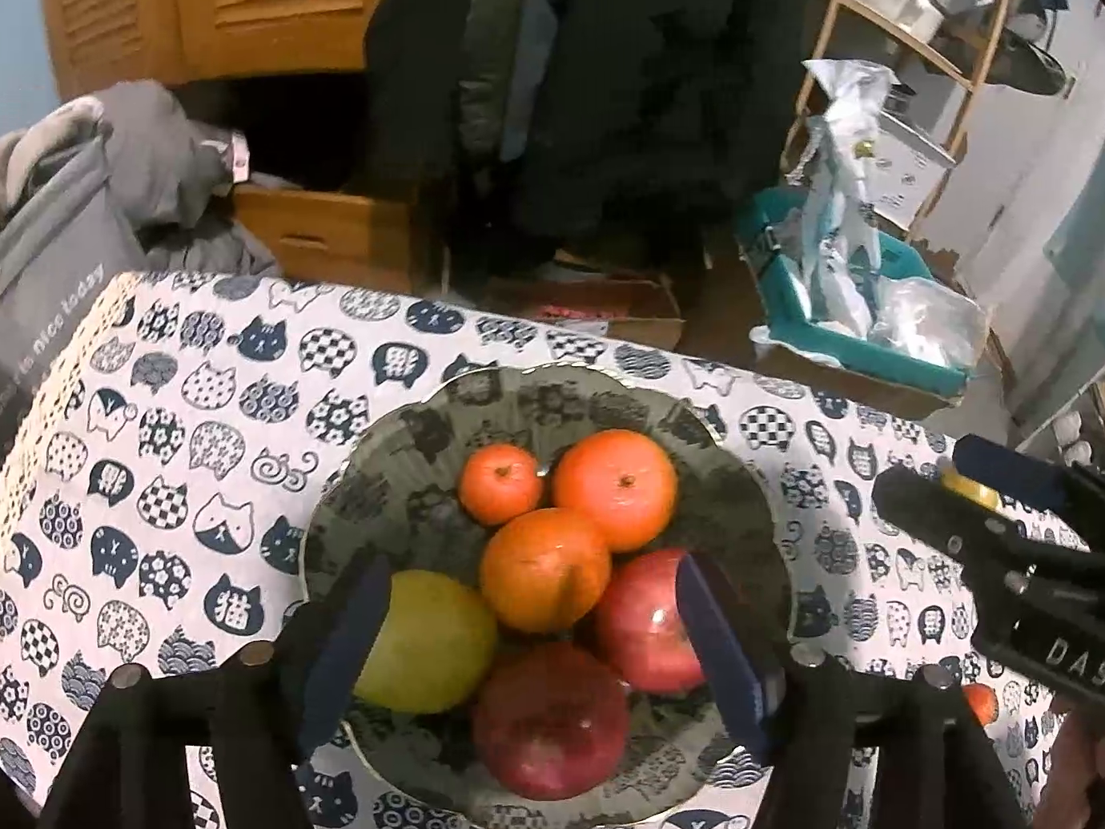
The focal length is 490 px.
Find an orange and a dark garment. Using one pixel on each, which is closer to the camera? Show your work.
Orange: at (544, 569), depth ≈ 20.7 cm
Dark garment: at (673, 74), depth ≈ 37.3 cm
Depths: 20.7 < 37.3
Closer: orange
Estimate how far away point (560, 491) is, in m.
0.256
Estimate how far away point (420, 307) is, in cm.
33.1
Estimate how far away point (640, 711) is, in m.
0.231
